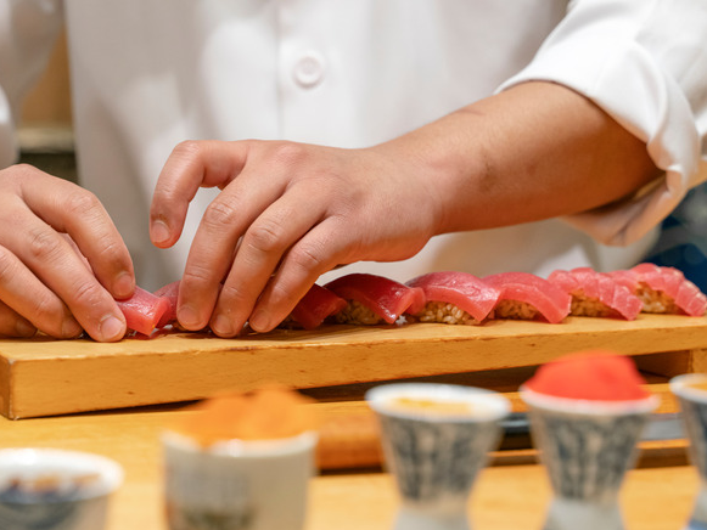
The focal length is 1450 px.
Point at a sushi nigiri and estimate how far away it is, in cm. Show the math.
Location: (372, 299)
Opposite edges: (324, 286), (424, 300)
Size in pixels = sqrt((424 - 324)**2 + (300 - 286)**2) = 101 px
True size ~ 5.0 cm
Depth = focal length * true size / size in pixels = 1450 * 5.0 / 101 = 71.8 cm
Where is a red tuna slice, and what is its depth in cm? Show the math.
Location: (458, 292)
Opposite edges: (408, 281), (497, 300)
Size in pixels = sqrt((497 - 408)**2 + (300 - 281)**2) = 91 px
True size ~ 4.5 cm
Depth = focal length * true size / size in pixels = 1450 * 4.5 / 91 = 71.7 cm
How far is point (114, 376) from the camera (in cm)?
63.0
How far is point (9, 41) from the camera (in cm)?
91.0
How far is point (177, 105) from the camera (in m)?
0.880
